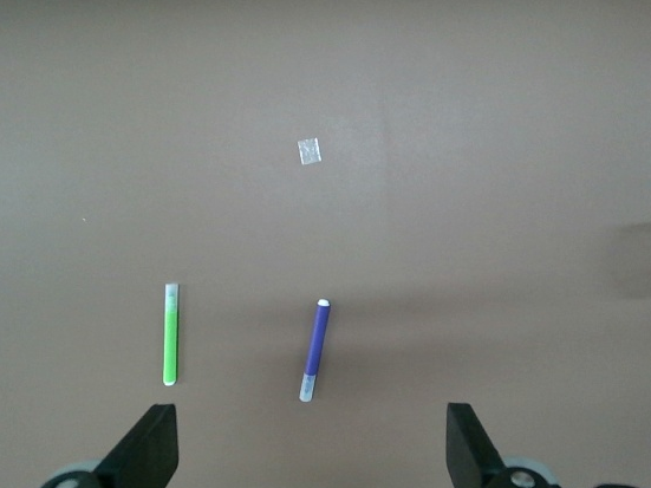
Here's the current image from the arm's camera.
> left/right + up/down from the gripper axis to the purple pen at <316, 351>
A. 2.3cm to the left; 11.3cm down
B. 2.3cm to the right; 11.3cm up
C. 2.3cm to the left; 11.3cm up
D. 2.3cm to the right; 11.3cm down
A. 2.3cm to the left; 11.3cm down
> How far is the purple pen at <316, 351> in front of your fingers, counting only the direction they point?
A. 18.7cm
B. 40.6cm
B. 40.6cm
